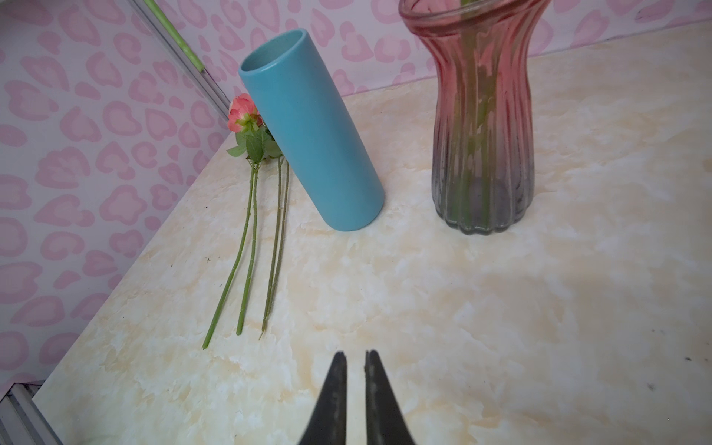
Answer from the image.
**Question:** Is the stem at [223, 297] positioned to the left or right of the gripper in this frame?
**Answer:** left

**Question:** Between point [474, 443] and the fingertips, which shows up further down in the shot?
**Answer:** point [474, 443]

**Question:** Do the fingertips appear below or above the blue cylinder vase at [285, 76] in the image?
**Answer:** below

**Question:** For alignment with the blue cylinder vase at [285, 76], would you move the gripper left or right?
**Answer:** left

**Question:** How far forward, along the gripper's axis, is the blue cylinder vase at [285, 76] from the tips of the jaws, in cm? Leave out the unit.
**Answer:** 17.7

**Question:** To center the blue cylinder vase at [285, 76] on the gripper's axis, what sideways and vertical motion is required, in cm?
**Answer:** 5.4 to the left; 9.6 up

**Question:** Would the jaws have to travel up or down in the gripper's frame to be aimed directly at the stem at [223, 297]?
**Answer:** down

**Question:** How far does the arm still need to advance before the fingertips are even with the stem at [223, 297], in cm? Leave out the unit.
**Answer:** 23.2

